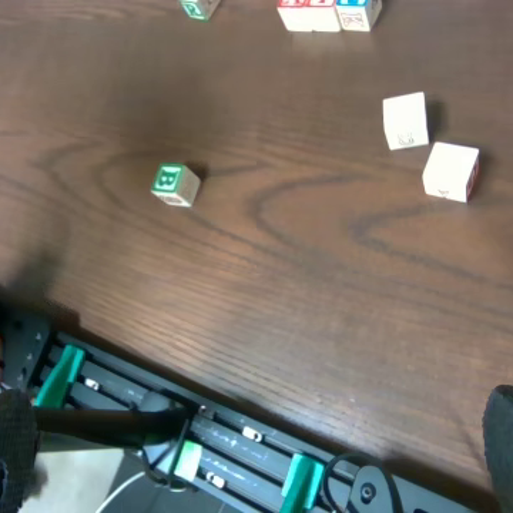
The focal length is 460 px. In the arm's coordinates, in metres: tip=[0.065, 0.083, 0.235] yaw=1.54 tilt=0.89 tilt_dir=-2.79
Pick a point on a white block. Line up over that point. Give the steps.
White block: at (403, 107)
Spot straight below the gripper: (409, 432)
Offset right in the picture: about 0.027 m
Offset up in the picture: about 0.230 m
Picture right, in the arm's axes = (cos(yaw), sin(yaw)) = (cos(1.54), sin(1.54)) = (0.031, 1.000)
Picture up, in the arm's axes = (-sin(yaw), cos(yaw)) = (-1.000, 0.031)
Move = offset right * picture right + offset up * picture up = 0.027 * (0.031, 1.000) + 0.230 * (-1.000, 0.031) = (-0.229, 0.034) m
Target = tip + move = (0.065, 0.083) + (-0.229, 0.034) = (-0.164, 0.117) m
Distance to move = sqrt((-0.229)^2 + 0.034^2) = 0.232 m
Lined up already (within 0.02 m)? 0.232 >= 0.02, so no
